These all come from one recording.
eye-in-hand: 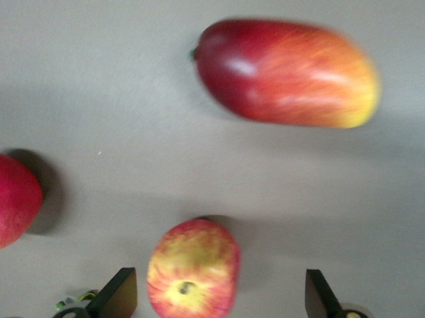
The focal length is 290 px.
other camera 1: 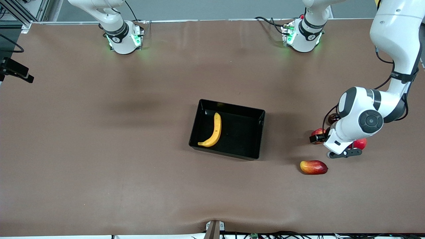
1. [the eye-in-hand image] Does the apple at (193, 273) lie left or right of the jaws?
Left
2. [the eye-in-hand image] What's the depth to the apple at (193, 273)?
0.192 m
